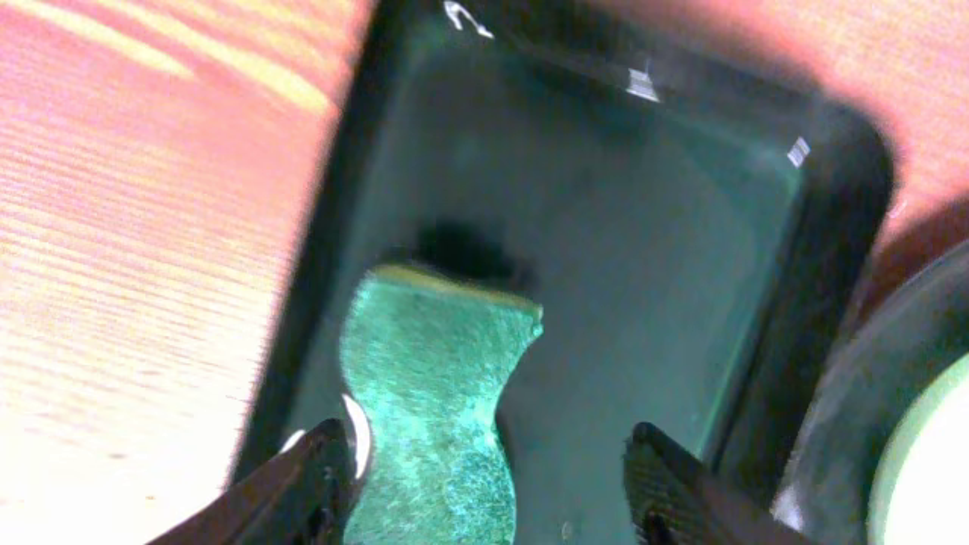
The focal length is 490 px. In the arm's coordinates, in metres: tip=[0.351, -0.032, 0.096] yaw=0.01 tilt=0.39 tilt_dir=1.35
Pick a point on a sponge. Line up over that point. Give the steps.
Sponge: pixel (432, 380)
Where the gripper would land: (464, 355)
Error right in the picture ≈ -0.011 m
Error up in the picture ≈ -0.009 m
Picture right, in the arm's axes = (cos(yaw), sin(yaw)) = (cos(0.01), sin(0.01)) = (1.000, 0.010)
Picture up, in the arm's axes = (-sin(yaw), cos(yaw)) = (-0.010, 1.000)
Move = error right × picture right + error up × picture up = -0.011 × (1.000, 0.010) + (-0.009) × (-0.010, 1.000) = (-0.011, -0.009) m
New position = tip + move = (0.351, -0.032) + (-0.011, -0.009) = (0.340, -0.041) m
Length of the move = √((-0.011)² + (-0.009)²) = 0.014 m
Lined up before the move (within 0.02 m)? 0.014 < 0.02, so yes
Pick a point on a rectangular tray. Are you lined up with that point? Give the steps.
Rectangular tray: pixel (636, 244)
Where the gripper would land: (464, 355)
Error right in the picture ≈ 0.070 m
Error up in the picture ≈ 0.037 m
Picture right, in the arm's axes = (cos(yaw), sin(yaw)) = (cos(0.01), sin(0.01)) = (1.000, 0.010)
Picture up, in the arm's axes = (-sin(yaw), cos(yaw)) = (-0.010, 1.000)
Move = error right × picture right + error up × picture up = 0.070 × (1.000, 0.010) + 0.037 × (-0.010, 1.000) = (0.070, 0.038) m
New position = tip + move = (0.351, -0.032) + (0.070, 0.038) = (0.421, 0.006) m
Length of the move = √(0.070² + 0.038²) = 0.080 m
Lined up (within 0.02 m)? 0.080 ≥ 0.02, so no
